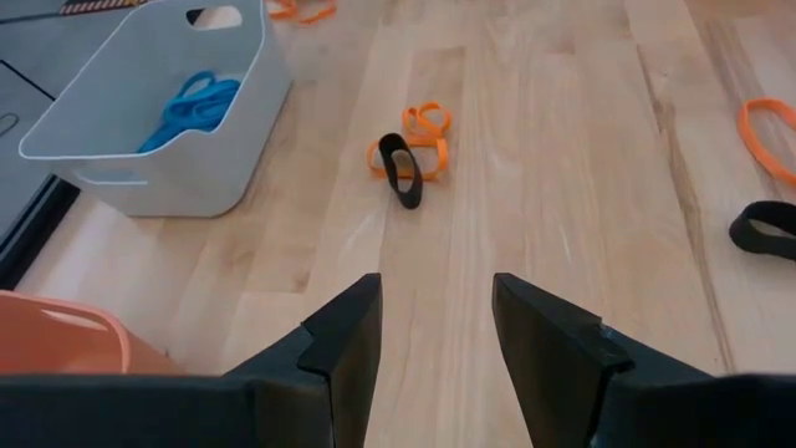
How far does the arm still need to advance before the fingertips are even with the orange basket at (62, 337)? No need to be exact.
Something like 4in.
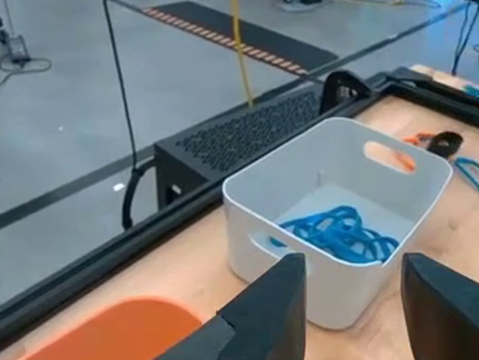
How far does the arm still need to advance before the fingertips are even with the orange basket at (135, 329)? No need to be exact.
Something like 5in.
